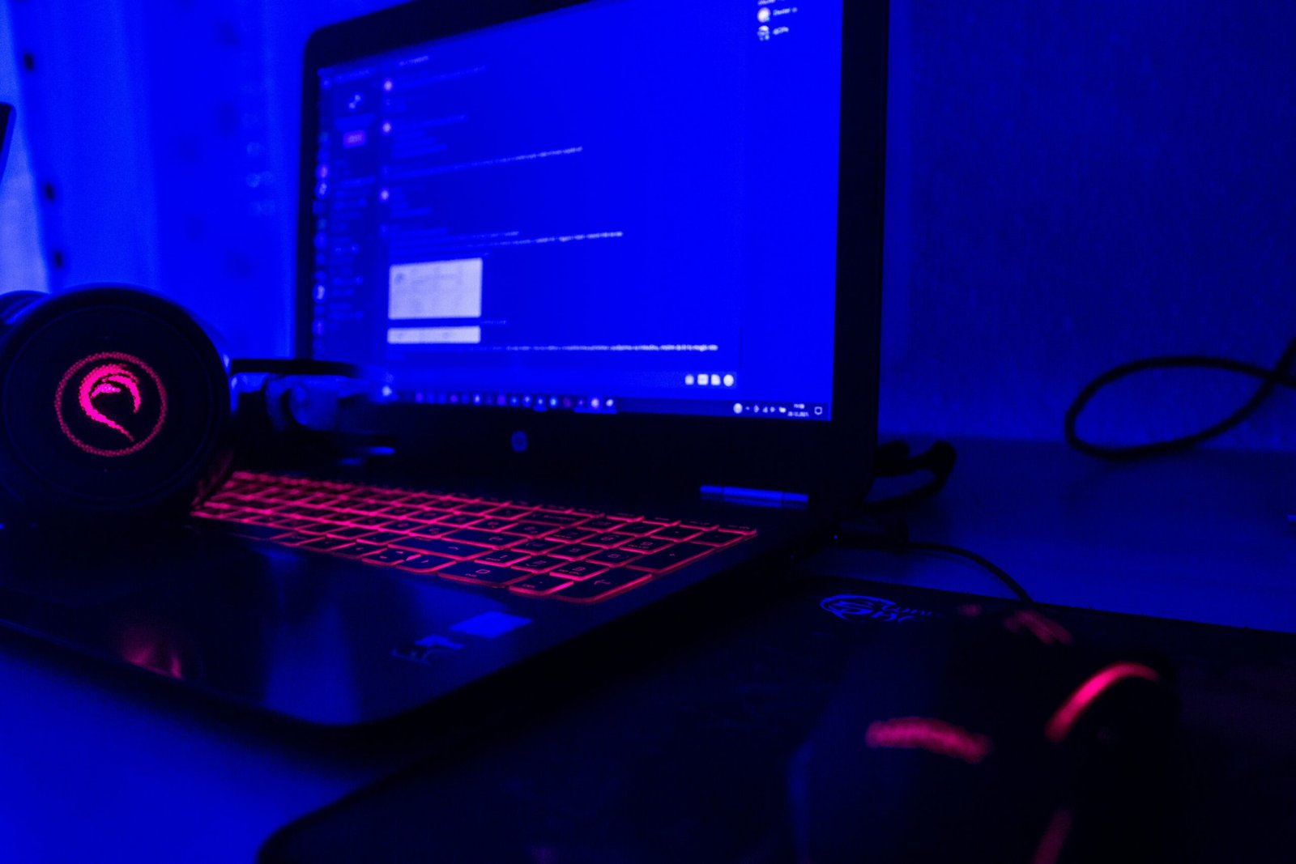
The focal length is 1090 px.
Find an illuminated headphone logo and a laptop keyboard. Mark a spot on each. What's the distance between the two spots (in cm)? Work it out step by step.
Illuminated headphone logo: pixel (110, 404), depth ≈ 46.6 cm
Laptop keyboard: pixel (470, 534), depth ≈ 45.7 cm
Gap in the image plane ≈ 16.5 cm
Depth gap = 46.6 − 45.7 = 0.9 cm
Straight-line distance = √(gap in the image plane² + depth gap²) = √(16.5² + 0.9²) = 16.5 cm
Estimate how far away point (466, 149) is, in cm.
64.7
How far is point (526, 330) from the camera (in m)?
0.616
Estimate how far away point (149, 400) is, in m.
0.472
